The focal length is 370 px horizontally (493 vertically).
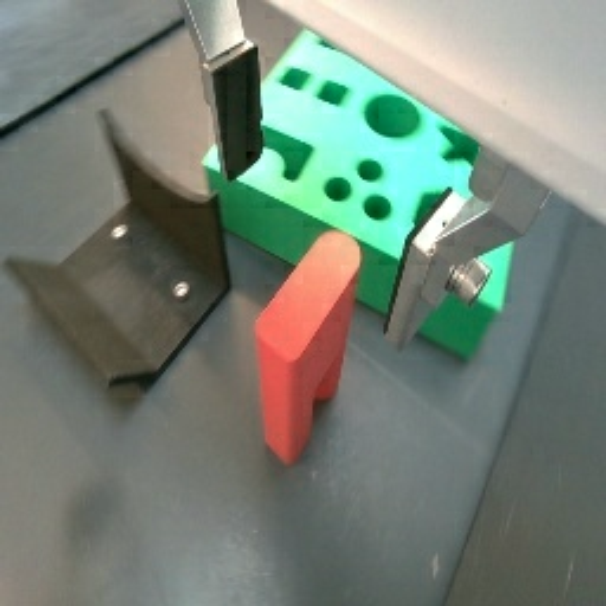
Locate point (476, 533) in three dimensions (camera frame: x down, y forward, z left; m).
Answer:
(0.099, 0.210, -0.104)

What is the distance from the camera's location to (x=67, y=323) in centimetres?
23.9

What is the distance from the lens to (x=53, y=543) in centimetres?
21.3

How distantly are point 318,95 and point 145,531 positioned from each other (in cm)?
30.1

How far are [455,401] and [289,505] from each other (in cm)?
12.7

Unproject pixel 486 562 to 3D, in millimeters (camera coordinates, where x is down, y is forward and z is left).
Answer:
(105, 197, -103)

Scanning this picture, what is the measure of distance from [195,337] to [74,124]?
0.257 meters

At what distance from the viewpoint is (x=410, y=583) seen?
0.681 feet

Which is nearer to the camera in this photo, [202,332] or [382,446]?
[382,446]

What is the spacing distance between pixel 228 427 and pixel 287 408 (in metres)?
0.078

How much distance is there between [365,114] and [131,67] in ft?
0.975

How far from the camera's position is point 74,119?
397mm

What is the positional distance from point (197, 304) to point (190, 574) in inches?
5.43

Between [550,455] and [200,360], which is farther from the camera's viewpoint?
[200,360]

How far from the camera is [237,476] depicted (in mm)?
232

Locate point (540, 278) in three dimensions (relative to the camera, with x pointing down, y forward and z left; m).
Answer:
(-0.016, 0.309, -0.207)

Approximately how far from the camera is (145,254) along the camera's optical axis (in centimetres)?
30.3

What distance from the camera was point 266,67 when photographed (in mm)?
450

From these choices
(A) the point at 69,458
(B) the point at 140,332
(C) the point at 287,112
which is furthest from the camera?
(C) the point at 287,112

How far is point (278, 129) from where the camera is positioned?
311 mm

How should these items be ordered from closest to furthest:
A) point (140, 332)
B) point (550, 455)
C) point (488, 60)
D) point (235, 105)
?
1. point (488, 60)
2. point (235, 105)
3. point (550, 455)
4. point (140, 332)

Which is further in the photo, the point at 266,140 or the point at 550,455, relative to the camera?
the point at 266,140

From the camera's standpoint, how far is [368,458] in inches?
9.43
